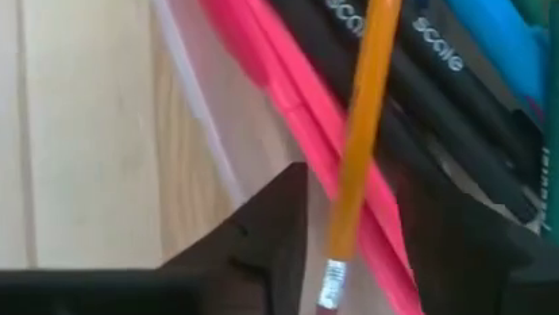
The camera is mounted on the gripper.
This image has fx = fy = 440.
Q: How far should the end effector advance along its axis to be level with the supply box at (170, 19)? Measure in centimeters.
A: 4.9 centimeters or so.
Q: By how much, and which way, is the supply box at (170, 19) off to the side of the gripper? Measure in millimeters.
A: It's 58 millimeters to the left.
